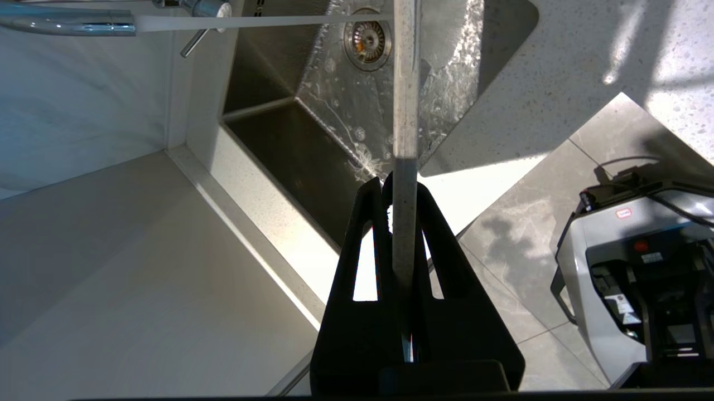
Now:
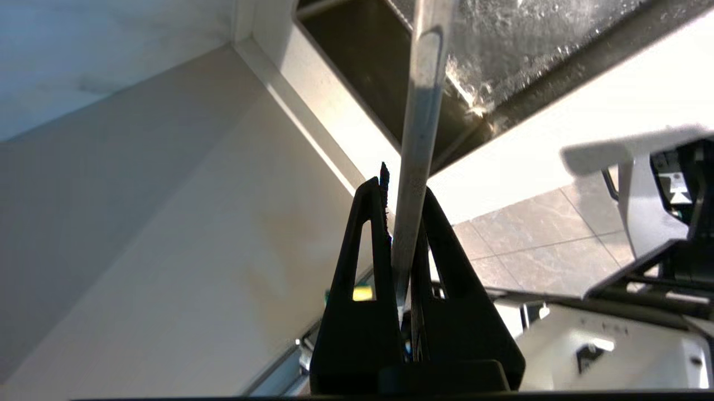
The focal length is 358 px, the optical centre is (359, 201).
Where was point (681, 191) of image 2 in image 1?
[628, 311]
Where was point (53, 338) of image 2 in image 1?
out of view
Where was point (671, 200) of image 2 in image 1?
[623, 321]
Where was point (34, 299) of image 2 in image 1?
out of view
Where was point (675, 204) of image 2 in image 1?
[627, 324]
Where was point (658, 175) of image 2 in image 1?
[604, 297]
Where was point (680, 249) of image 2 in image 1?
[642, 369]
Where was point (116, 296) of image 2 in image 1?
out of view
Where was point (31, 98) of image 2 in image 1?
out of view
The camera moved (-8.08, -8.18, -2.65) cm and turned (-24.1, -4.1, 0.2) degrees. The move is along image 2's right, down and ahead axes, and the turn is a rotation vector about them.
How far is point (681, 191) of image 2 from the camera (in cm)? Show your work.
In image 1: (628, 311)
Lens distortion: small
With the camera's turn undone = (628, 311) rotated by (24.1, 4.1, -0.2) degrees = (659, 158)
Shift in y = 158 - 191 = -33 px
Pixels from centre = 158 - 201 = -43 px
Depth = (focal length * move down - pixels from centre * move ahead) / shift = (358 * (-8.18) - (-43) * (-2.65)) / (-33) = (-2928.44 - 113.95) / (-33) = -3042.39 / (-33) = 92.2 cm
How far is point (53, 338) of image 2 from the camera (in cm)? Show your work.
In image 1: out of view, so can't triangulate
Estimated depth: about 58.8 cm
